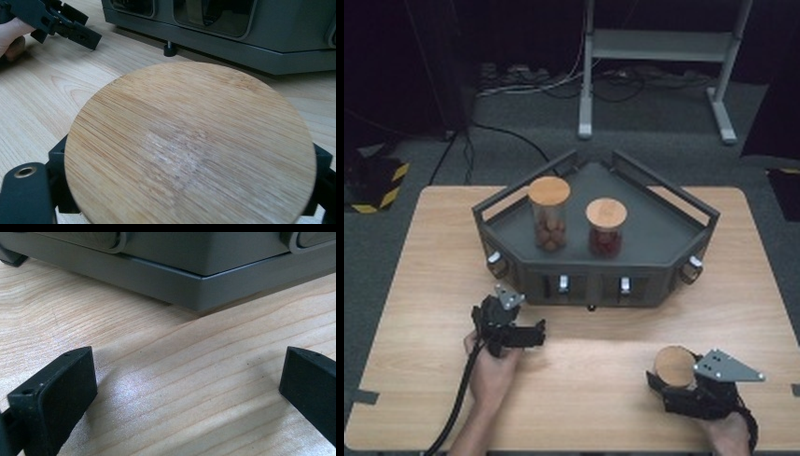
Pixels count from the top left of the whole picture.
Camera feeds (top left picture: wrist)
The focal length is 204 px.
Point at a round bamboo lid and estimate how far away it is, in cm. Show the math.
Pixel: (191, 140)
Edges: (67, 142), (312, 142)
Span in pixels = 312 − 67 = 245 px
Actual span ≈ 8.2 cm
Distance from the camera = focal length × actual span / span in pixels = 204 × 8.2 / 245 = 6.8 cm
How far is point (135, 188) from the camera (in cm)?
5.7
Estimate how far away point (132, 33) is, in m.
0.315
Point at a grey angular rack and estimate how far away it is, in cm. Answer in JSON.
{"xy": [265, 42], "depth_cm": 16.9}
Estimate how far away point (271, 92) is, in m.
0.082
